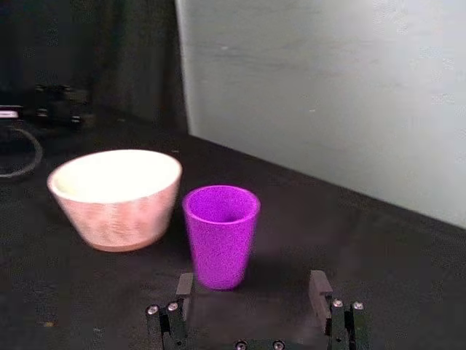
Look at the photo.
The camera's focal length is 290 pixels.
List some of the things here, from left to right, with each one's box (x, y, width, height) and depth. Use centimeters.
pink bowl: [47, 149, 135, 103], 25.8 cm
purple cup: [183, 185, 77, 104], 29.8 cm

